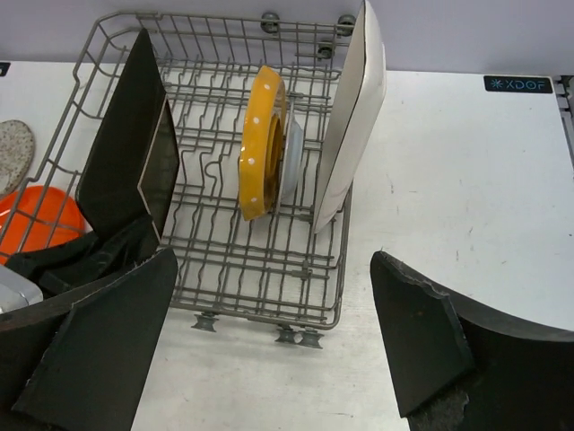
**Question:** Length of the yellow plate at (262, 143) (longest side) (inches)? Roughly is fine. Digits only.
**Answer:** 7

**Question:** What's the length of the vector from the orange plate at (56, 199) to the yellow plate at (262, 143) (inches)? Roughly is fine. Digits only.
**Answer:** 15

